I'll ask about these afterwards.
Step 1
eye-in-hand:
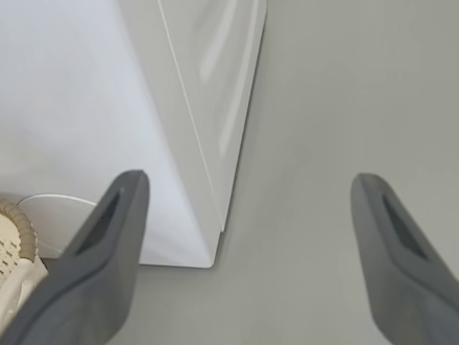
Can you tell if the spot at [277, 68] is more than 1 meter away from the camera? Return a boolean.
false
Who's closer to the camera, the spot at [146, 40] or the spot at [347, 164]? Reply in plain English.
The spot at [146, 40] is in front.
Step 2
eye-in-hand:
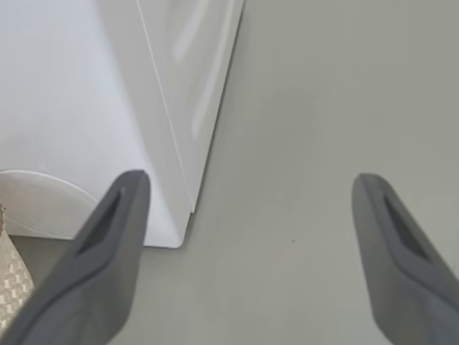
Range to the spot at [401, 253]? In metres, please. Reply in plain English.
Its depth is about 0.083 meters.
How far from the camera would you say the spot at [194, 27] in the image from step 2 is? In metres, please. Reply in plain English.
Depth: 0.427 meters.
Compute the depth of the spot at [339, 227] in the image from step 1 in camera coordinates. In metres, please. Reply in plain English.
I'd estimate 0.459 meters.
